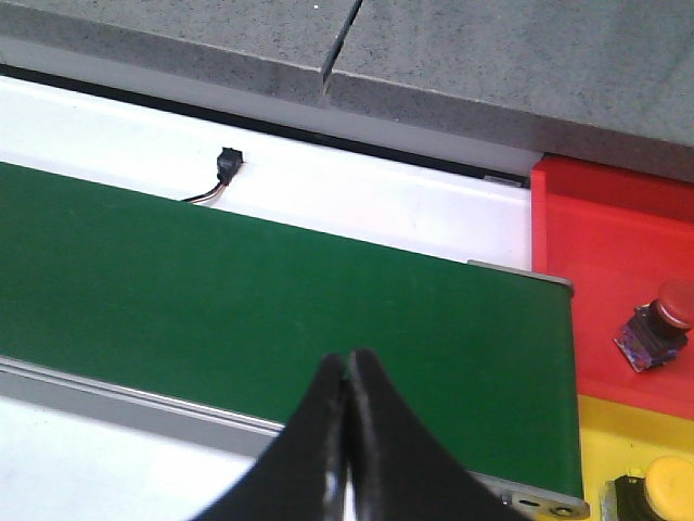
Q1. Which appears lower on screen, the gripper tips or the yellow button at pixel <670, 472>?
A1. The yellow button at pixel <670, 472>

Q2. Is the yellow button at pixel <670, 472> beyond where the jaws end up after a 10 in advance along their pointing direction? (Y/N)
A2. N

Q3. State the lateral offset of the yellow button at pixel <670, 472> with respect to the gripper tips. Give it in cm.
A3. Right 18.1 cm

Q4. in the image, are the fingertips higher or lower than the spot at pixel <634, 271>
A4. Lower

